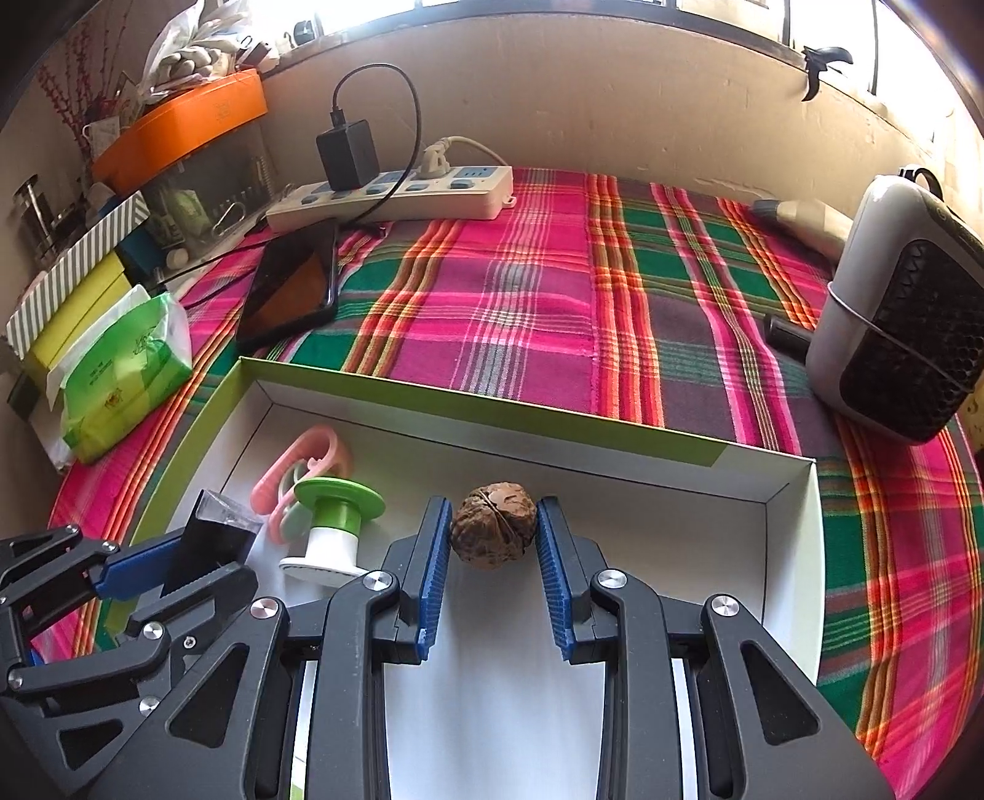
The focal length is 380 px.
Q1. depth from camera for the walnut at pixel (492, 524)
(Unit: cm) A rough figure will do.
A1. 10 centimetres

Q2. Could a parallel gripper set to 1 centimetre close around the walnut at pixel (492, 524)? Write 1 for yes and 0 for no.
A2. 0

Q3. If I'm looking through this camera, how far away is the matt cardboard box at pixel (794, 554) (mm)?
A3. 90 millimetres

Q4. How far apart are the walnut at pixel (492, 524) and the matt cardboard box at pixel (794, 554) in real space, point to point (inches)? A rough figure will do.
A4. 4 inches

